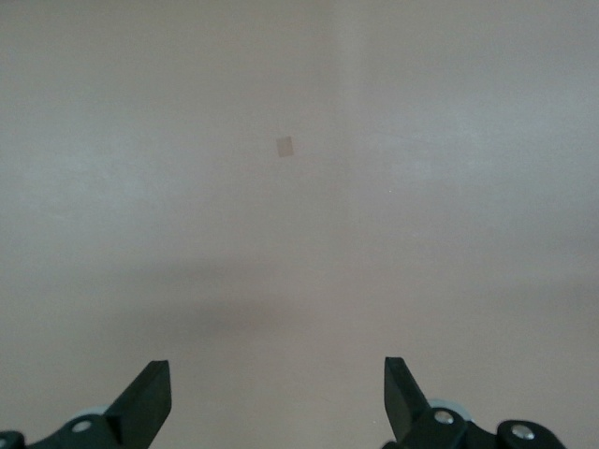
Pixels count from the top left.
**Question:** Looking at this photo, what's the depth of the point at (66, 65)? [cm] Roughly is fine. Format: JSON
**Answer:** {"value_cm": 57}

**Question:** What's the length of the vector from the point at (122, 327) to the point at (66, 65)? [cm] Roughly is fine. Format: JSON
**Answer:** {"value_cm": 43}

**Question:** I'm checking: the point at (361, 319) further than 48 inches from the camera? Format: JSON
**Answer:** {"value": false}

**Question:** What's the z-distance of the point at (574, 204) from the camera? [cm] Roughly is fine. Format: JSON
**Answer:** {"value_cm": 55}

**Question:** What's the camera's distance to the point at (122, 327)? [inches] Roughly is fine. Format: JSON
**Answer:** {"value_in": 24}

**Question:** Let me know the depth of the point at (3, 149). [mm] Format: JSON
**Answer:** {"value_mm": 589}

